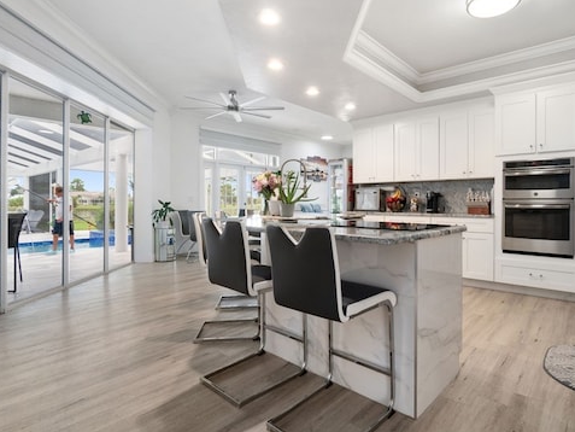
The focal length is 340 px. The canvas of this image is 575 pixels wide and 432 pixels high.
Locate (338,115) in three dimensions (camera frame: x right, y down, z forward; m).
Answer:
(0.82, -1.58, 5.16)

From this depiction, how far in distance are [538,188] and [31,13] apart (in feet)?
17.4

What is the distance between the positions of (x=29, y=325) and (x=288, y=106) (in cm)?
476

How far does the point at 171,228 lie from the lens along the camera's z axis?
6333 millimetres

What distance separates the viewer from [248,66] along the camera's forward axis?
11.3ft

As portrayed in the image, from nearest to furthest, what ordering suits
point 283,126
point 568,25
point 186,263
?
1. point 568,25
2. point 186,263
3. point 283,126

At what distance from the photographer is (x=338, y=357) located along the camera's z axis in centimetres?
197

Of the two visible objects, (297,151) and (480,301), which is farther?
(297,151)

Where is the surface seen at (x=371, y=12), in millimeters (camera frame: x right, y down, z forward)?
(790, -1877, 2988)

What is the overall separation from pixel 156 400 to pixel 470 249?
12.2 ft

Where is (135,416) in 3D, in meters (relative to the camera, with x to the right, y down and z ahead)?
(-0.75, 1.00, 1.79)

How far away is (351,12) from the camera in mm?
2299

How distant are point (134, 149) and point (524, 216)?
6078 millimetres

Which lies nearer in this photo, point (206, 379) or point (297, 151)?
point (206, 379)

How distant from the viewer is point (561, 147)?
3.29 metres

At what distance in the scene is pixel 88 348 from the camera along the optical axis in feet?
8.62

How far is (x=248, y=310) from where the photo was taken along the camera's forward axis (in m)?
3.42

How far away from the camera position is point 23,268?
167 inches

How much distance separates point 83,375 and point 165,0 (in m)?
3.02

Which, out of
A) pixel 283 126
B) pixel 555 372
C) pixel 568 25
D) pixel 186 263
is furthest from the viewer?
pixel 283 126

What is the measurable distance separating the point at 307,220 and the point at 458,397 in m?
1.52

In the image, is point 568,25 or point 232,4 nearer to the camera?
point 232,4

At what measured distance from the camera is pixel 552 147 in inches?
132
